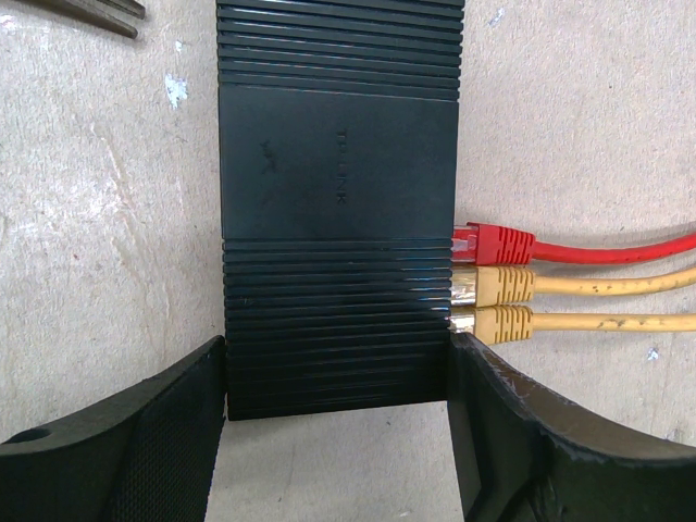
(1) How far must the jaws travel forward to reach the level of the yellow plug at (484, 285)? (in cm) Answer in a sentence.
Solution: The forward distance from the fingertips along the gripper's axis to the yellow plug at (484, 285) is 1.4 cm.
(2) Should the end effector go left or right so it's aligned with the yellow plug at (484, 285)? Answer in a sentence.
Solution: Relative to the gripper, the yellow plug at (484, 285) is on the right.
